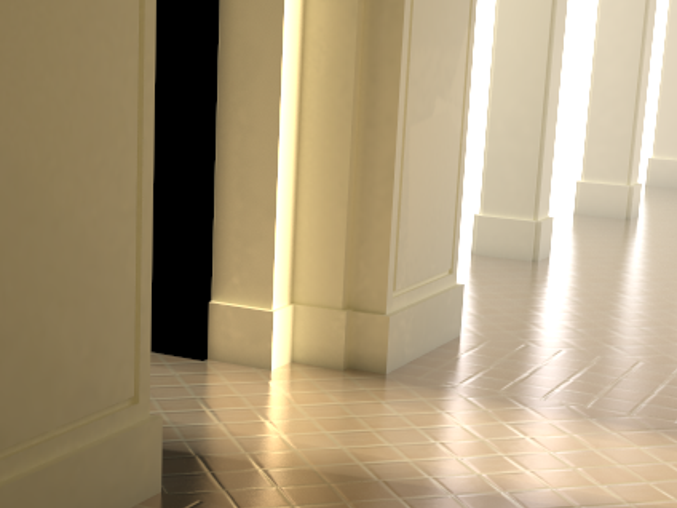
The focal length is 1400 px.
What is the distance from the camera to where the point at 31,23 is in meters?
6.02

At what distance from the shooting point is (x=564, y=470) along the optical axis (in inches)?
318

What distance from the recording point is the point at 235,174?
9.94 meters

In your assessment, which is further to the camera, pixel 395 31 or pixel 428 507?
pixel 395 31

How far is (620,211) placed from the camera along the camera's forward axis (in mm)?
18378

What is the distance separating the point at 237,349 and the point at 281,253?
767 mm

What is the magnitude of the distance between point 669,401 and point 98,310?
4586 millimetres

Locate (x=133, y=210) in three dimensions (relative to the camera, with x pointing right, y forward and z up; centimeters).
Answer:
(-101, 690, 22)

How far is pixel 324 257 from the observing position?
1006 cm

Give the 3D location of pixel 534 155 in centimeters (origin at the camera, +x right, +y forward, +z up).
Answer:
(201, 1482, 100)

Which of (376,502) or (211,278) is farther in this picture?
(211,278)

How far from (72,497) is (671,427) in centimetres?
421

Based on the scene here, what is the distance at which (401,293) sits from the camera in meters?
10.3

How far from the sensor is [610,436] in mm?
8789

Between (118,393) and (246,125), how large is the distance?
3.32 m

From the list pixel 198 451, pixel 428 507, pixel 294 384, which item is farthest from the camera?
pixel 294 384

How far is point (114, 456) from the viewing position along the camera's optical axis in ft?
22.6

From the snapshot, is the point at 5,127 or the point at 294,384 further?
the point at 294,384

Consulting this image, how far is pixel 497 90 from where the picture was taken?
48.9 ft

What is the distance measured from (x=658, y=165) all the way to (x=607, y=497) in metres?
14.9

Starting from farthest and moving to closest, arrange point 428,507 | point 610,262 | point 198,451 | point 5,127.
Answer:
1. point 610,262
2. point 198,451
3. point 428,507
4. point 5,127

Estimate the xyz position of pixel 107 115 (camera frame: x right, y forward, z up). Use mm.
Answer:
(-1091, 6621, 649)

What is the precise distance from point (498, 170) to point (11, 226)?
31.2ft
